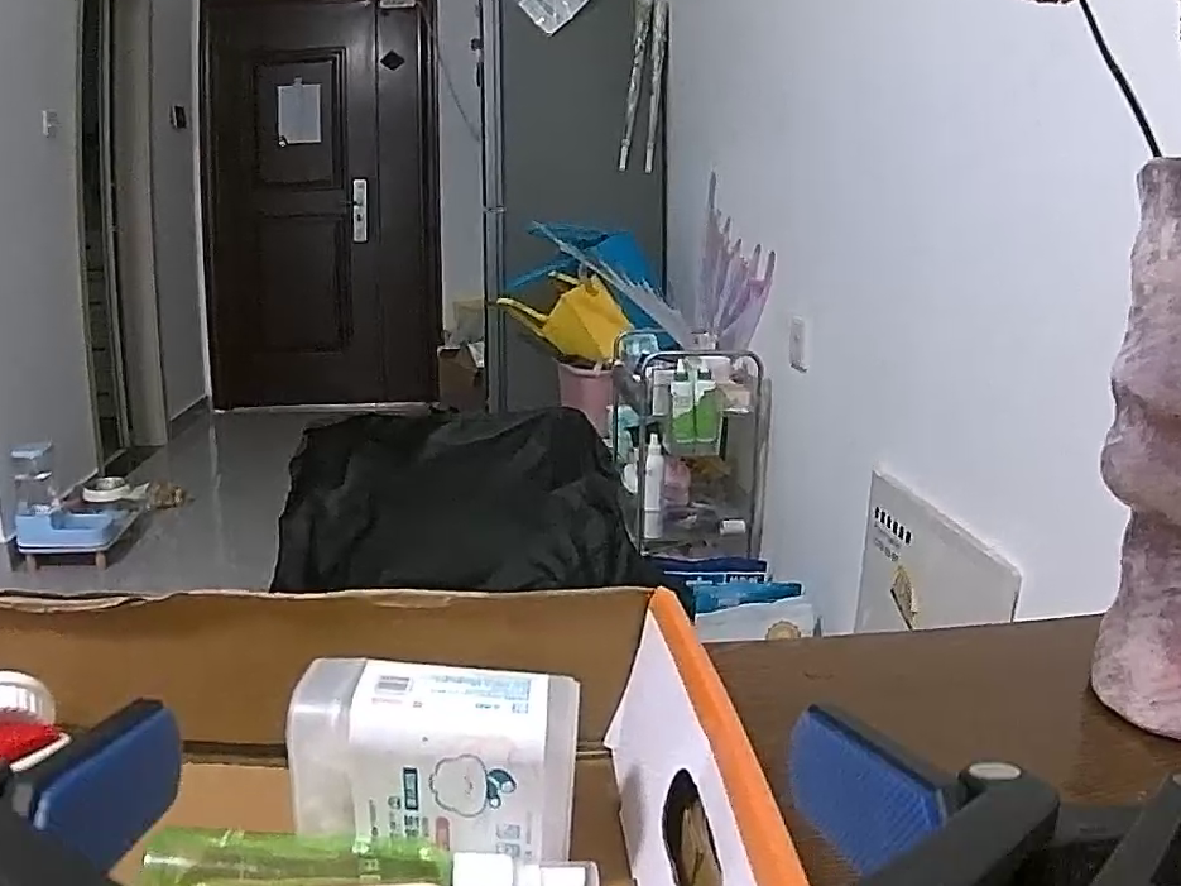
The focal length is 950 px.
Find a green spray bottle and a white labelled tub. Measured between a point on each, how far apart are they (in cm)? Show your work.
Green spray bottle: at (298, 867), depth ≈ 24.8 cm
White labelled tub: at (437, 747), depth ≈ 26.0 cm
Difference across the image ≈ 5.2 cm
Depth difference = 26.0 − 24.8 = 1.2 cm
Straight-line distance = √(difference across the image² + depth difference²) = √(5.2² + 1.2²) = 5.3 cm
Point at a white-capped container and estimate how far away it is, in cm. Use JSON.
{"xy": [4, 697], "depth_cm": 31.8}
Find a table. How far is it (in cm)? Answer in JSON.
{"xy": [968, 690], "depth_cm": 38.7}
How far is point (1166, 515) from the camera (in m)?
0.311
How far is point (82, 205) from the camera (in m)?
3.135
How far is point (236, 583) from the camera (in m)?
2.494
